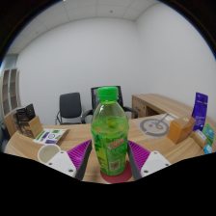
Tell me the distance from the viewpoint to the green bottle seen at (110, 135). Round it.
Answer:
about 10cm
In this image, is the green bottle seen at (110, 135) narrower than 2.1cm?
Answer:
no
